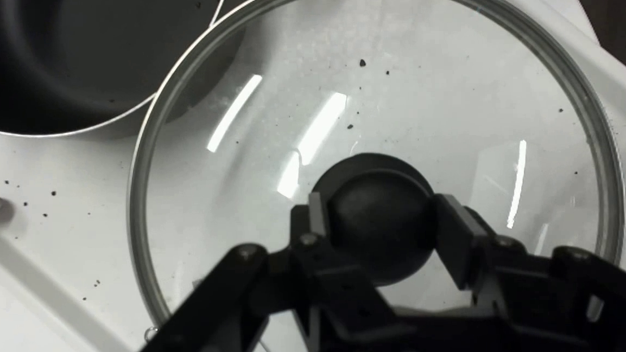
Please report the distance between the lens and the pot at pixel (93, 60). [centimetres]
Approximately 34.8 centimetres.
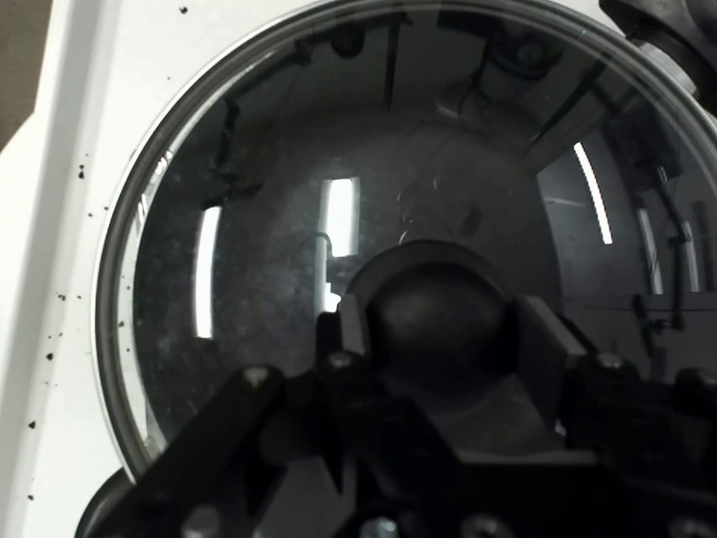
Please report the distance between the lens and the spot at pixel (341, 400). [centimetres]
Approximately 11.1 centimetres.
